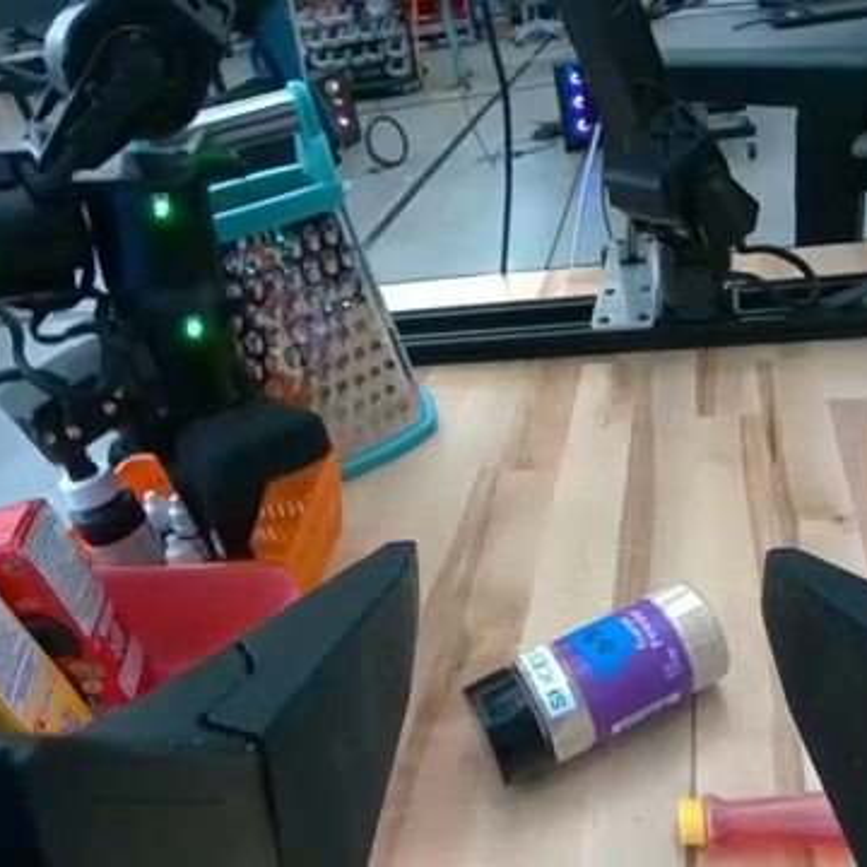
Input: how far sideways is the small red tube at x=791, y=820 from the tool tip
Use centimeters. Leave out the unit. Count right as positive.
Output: 9.0
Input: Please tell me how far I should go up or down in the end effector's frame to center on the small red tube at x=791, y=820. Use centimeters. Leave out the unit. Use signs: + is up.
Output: -17.7
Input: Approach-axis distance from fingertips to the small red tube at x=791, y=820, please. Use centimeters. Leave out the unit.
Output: 12.8
